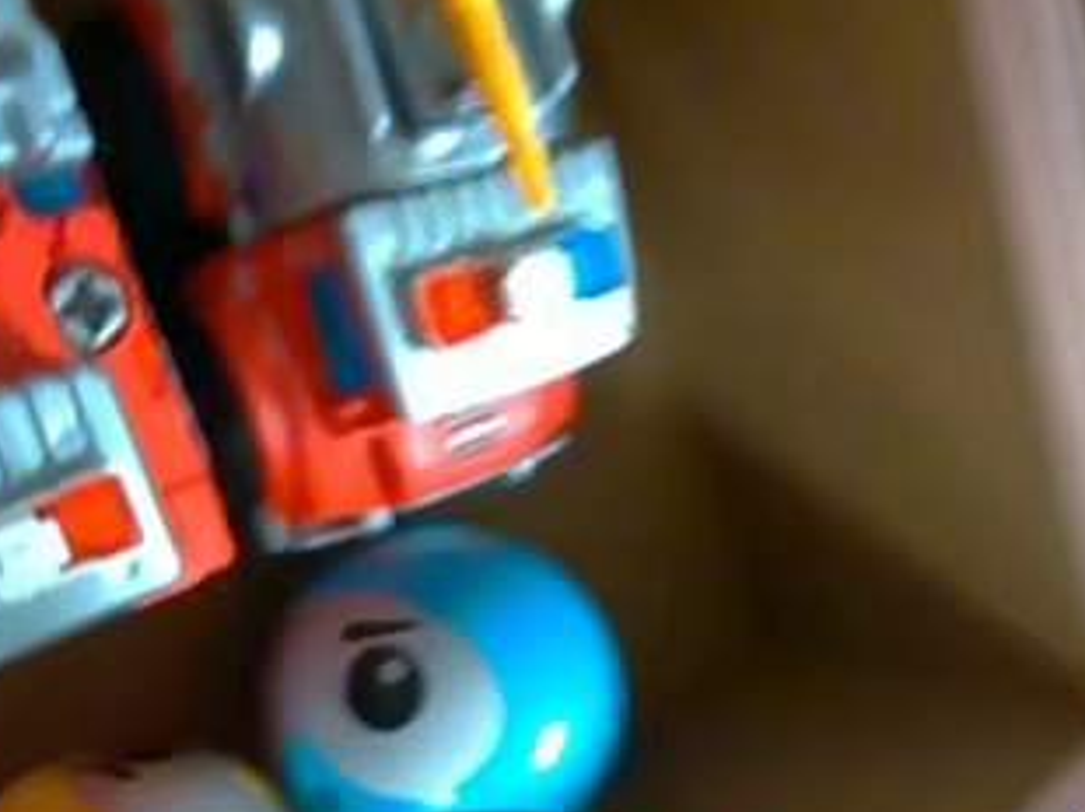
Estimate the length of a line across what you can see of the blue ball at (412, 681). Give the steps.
Physical span ≈ 5.9 cm
Edges: (275, 700), (618, 654)
Span in the image = √((618 - 275)² + (700 - 654)²) = 346 px
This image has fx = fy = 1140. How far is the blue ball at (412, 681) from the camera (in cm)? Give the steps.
Distance = focal length × physical span / span in the image = 1140 × 5.9 / 346 = 19.4 cm
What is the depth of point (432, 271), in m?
0.14
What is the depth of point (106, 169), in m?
0.17
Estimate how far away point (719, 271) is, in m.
0.23
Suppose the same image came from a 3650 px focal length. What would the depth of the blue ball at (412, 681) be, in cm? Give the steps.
Distance = focal length × physical span / span in the image = 3650 × 5.9 / 346 = 62.2 cm
